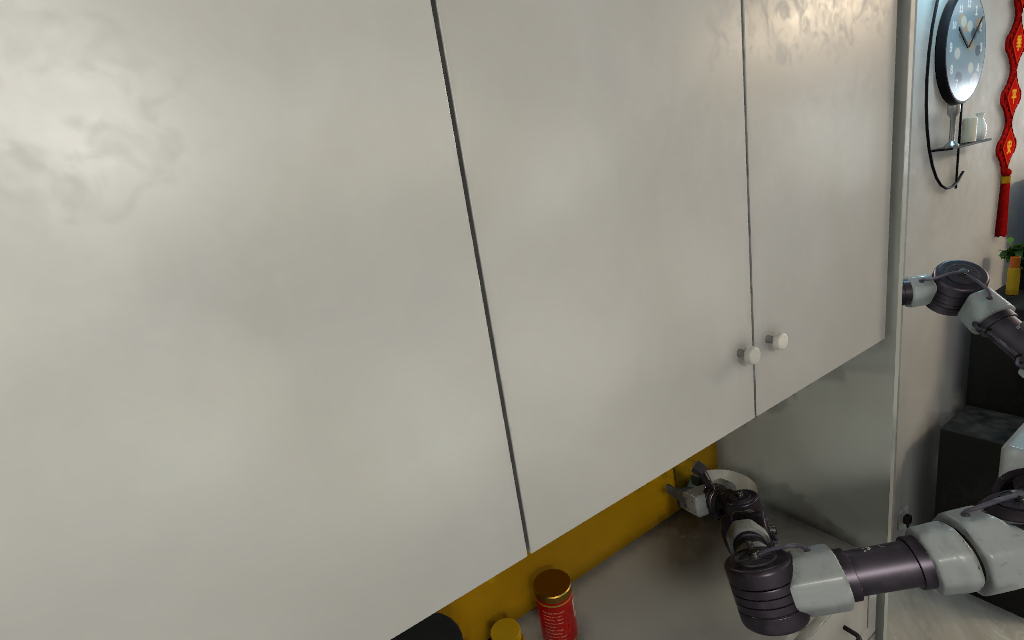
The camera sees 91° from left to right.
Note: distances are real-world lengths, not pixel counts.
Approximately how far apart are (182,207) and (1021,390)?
9.731 ft

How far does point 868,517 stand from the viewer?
1118 millimetres

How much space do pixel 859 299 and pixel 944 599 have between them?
207.1 centimetres

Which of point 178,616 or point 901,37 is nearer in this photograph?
point 178,616

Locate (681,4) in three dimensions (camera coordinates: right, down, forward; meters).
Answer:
(0.194, -0.360, 0.577)

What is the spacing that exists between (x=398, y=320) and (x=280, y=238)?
116 mm

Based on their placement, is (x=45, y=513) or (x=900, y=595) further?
(x=900, y=595)

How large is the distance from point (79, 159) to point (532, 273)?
358 millimetres

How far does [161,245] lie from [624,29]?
1.583 feet

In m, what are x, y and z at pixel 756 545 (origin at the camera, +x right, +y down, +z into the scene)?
(0.401, 0.369, 0.828)

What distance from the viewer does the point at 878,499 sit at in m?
1.09

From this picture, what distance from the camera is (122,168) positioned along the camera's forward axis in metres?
0.33

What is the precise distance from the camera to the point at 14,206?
306mm

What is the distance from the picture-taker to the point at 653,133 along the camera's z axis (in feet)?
1.91

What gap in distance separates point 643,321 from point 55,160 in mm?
545

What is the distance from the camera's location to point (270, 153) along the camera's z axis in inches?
14.77

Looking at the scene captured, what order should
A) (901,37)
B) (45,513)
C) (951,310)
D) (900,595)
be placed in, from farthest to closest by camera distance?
(900,595)
(951,310)
(901,37)
(45,513)

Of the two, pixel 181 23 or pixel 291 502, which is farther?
pixel 291 502

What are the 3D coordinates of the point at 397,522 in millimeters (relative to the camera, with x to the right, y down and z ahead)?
(-107, 190, 473)

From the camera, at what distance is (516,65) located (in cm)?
47.5

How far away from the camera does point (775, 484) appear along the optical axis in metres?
1.30

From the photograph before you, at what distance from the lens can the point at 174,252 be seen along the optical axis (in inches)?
13.85

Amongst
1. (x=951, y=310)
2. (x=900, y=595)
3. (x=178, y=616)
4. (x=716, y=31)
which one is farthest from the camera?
(x=900, y=595)
